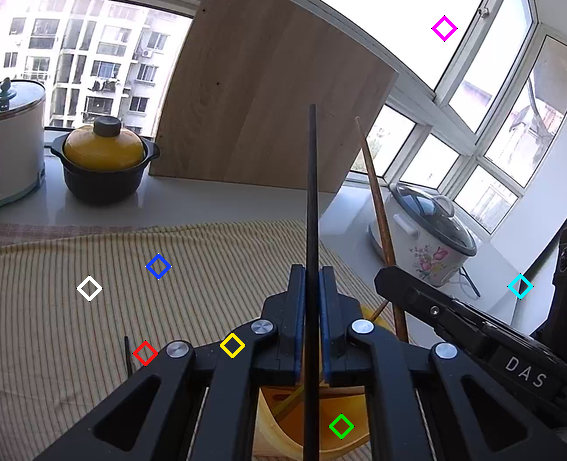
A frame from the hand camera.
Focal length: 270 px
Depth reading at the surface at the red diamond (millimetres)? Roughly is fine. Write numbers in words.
two hundred fifty millimetres

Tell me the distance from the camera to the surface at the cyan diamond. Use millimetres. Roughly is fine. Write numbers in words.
one thousand one hundred four millimetres

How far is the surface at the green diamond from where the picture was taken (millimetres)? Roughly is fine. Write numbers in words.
two hundred twenty-three millimetres

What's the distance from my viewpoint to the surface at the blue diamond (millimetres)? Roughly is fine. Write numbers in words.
three hundred forty-seven millimetres

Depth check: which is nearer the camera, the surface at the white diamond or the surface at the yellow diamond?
the surface at the yellow diamond

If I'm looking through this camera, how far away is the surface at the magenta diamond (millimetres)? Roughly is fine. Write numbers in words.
six hundred eighty-four millimetres

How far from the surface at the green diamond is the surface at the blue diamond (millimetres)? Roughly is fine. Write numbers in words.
three hundred millimetres

